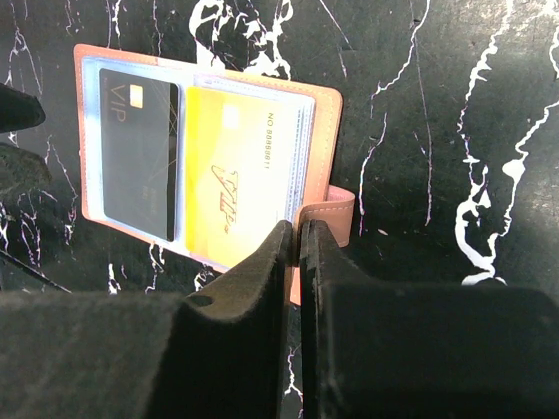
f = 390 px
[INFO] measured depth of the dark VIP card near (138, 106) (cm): 20.2
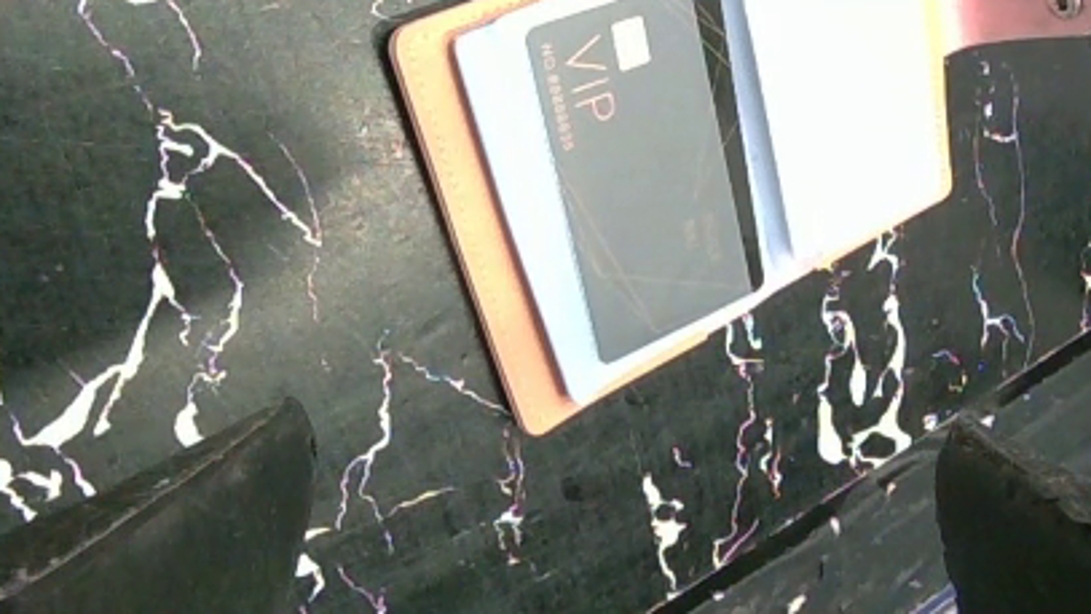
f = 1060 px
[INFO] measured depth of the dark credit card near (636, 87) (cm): 24.8
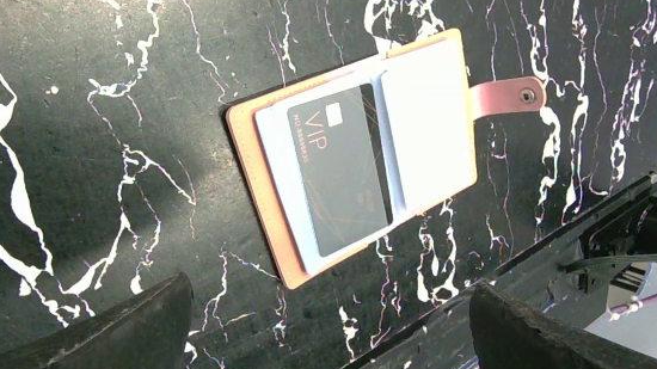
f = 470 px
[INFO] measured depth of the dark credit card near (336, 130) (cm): 24.7
